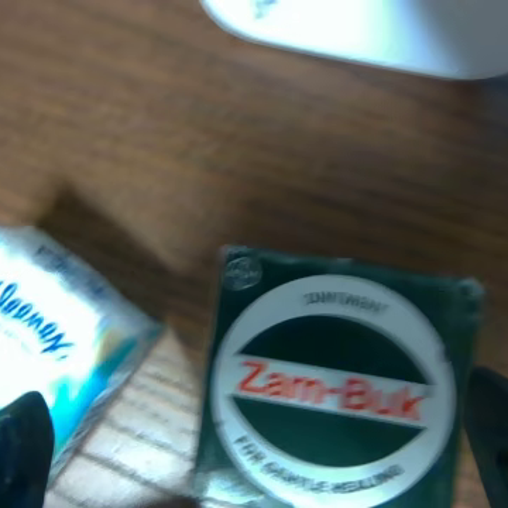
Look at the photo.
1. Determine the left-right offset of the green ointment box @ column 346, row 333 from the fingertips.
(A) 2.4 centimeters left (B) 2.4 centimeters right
B
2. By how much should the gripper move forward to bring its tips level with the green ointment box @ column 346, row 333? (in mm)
16 millimeters
